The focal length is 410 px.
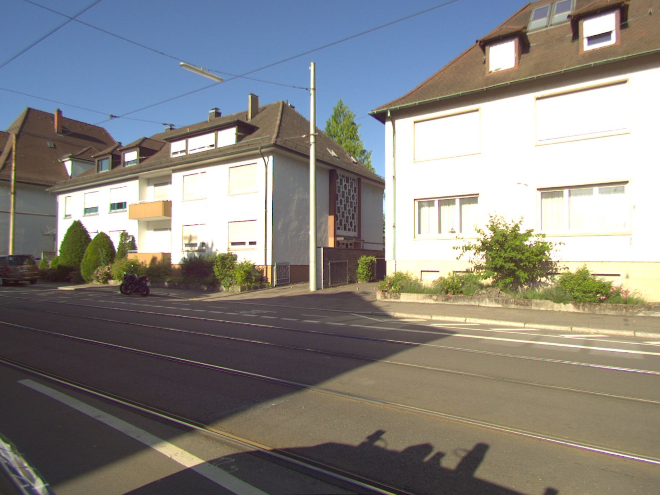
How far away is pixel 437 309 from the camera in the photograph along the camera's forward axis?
43.4 ft

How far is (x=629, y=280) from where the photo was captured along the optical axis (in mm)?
12575

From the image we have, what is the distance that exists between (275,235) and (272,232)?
268 millimetres

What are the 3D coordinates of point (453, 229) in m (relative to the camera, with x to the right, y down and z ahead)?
(4.88, -0.70, 16.11)

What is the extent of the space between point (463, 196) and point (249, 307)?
8994 millimetres

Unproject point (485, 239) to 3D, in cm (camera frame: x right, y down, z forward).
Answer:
(568, -30, 1494)

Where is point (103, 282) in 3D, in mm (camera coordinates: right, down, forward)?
(-14020, 2126, 25642)

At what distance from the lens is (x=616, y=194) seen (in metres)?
13.2

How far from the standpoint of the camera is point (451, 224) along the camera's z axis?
16.2 meters

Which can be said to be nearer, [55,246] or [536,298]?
[536,298]

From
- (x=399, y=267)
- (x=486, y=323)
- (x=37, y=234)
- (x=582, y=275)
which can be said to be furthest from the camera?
(x=37, y=234)

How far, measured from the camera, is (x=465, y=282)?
15.0 m

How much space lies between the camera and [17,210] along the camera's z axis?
125 ft

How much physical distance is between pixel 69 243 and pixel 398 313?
25.8 meters

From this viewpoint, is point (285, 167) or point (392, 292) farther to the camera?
point (285, 167)

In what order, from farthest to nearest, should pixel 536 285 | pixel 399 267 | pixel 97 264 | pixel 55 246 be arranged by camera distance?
pixel 55 246 > pixel 97 264 > pixel 399 267 > pixel 536 285

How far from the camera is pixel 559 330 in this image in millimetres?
9704

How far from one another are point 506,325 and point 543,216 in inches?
231

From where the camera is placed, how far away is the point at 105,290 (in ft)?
78.0

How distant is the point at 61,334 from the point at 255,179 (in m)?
14.2

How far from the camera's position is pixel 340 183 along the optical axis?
26.1 meters

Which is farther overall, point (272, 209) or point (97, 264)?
point (97, 264)

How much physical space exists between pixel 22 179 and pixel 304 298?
3591cm
